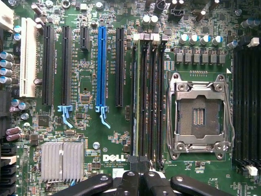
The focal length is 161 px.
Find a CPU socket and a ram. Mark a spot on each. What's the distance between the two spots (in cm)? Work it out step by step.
CPU socket: pixel (199, 114), depth ≈ 19.3 cm
Ram: pixel (138, 102), depth ≈ 18.7 cm
Difference across the image ≈ 7.7 cm
Depth difference = 19.3 − 18.7 = 0.6 cm
Total distance = √(difference across the image² + depth difference²) = √(7.7² + 0.6²) = 7.7 cm
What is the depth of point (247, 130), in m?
0.20
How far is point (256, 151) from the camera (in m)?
0.20
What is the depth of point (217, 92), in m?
0.19
